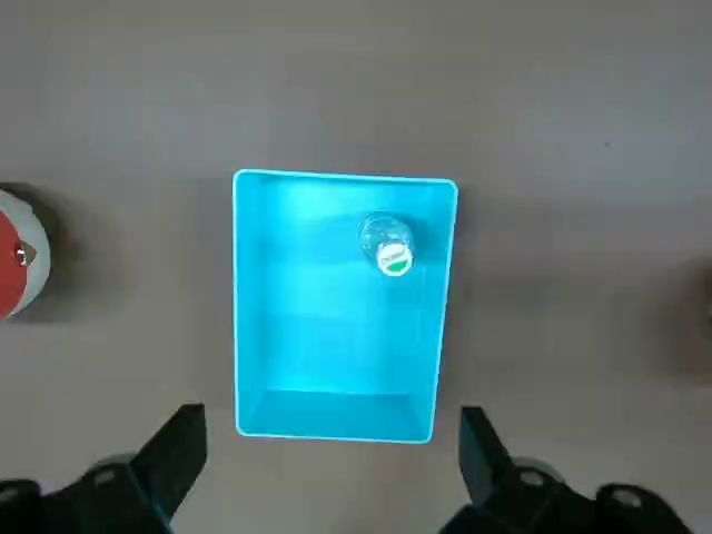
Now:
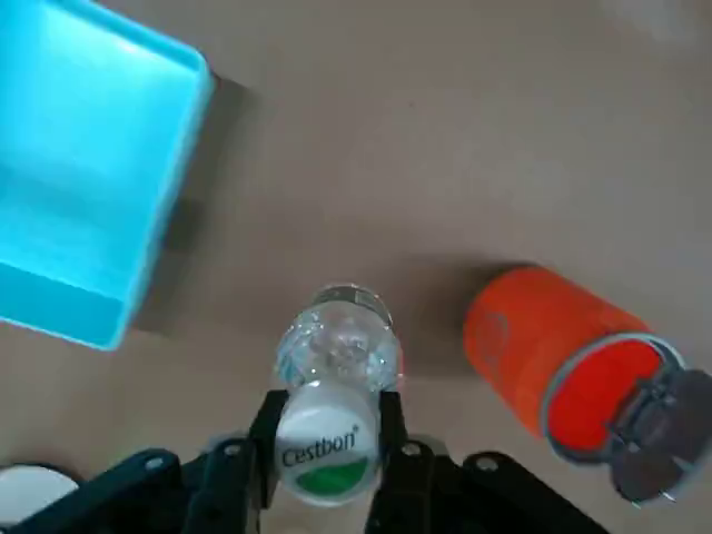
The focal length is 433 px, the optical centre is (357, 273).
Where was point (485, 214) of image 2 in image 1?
out of view
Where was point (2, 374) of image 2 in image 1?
[332, 481]
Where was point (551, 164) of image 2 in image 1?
out of view
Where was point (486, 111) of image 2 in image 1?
[694, 122]
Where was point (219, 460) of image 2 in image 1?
on the gripper
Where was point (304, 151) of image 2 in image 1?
[532, 222]
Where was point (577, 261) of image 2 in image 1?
out of view
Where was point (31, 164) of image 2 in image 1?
[322, 308]
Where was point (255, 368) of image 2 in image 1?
[534, 424]
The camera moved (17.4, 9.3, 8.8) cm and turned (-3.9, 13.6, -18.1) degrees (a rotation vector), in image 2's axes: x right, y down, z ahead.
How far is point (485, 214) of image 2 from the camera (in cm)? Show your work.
Match in image 1: out of view, so can't triangulate
Estimated depth ≈ 58.0 cm
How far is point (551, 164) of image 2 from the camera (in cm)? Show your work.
Match in image 1: out of view, so can't triangulate
Estimated depth ≈ 57.1 cm
